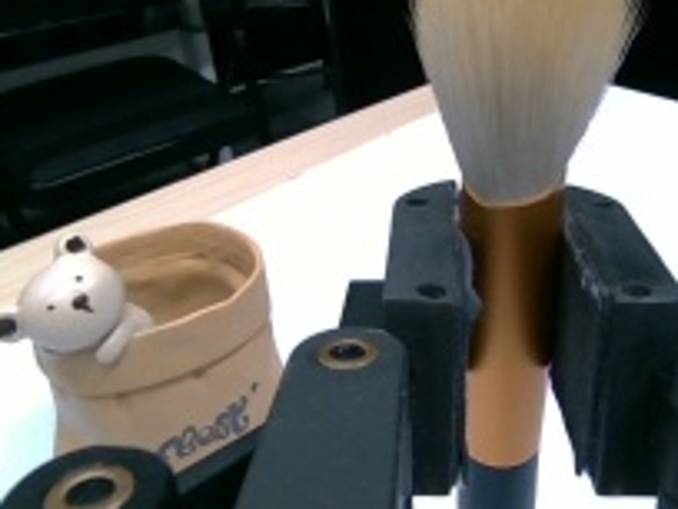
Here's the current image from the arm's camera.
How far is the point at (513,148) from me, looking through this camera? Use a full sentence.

The distance between the lens and the point at (513,148) is 8.3 centimeters.

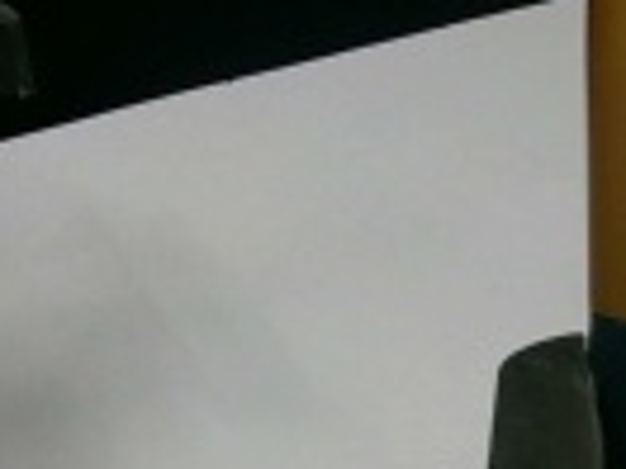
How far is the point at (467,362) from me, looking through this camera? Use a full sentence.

The distance between the lens and the point at (467,362) is 32.9 centimeters.

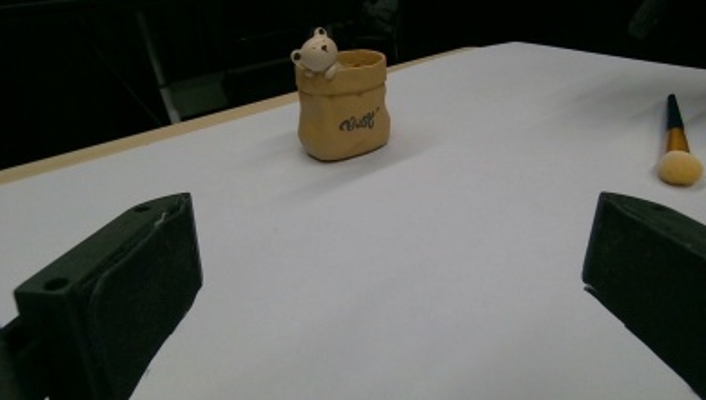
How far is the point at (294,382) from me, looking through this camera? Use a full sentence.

The distance between the lens and the point at (294,382) is 17.1 centimeters.

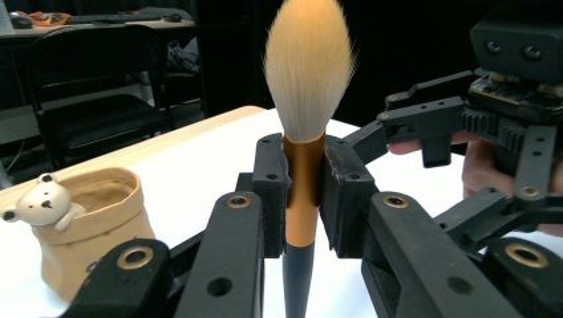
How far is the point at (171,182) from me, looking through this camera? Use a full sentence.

The distance between the lens and the point at (171,182) is 37.0 centimeters.

